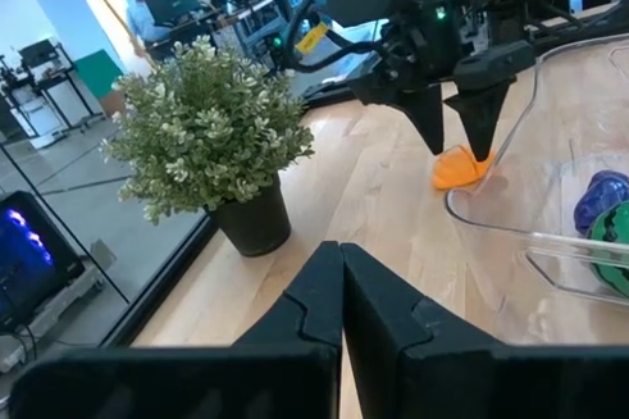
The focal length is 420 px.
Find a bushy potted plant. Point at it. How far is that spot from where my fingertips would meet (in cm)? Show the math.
Where the fingertips would meet: pixel (344, 264), depth ≈ 11.0 cm
Bushy potted plant: pixel (213, 135), depth ≈ 33.0 cm
Ahead = object depth - fingertip depth = 33.0 - 11.0 = 22.0 cm
Right of the fingertips ≈ -8.4 cm
Down from the fingertips ≈ -6.4 cm
Distance = √(ahead² + right² + down²) = √(22.0² + (-8.4)² + (-6.4)²) = 24.4 cm
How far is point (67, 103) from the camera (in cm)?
507.0
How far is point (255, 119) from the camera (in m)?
0.342
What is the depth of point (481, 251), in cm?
34.0
